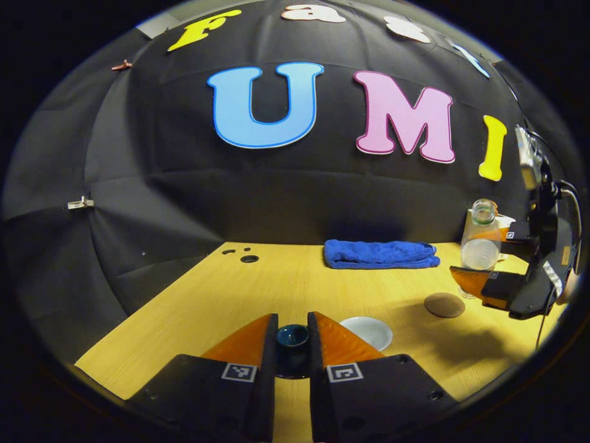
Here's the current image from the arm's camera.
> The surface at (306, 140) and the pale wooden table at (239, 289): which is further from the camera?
surface at (306, 140)
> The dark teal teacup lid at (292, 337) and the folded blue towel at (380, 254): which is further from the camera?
folded blue towel
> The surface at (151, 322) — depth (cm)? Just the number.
24.4
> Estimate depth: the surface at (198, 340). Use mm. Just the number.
229
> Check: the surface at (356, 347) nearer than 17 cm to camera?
Yes
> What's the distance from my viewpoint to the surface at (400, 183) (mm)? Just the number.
526
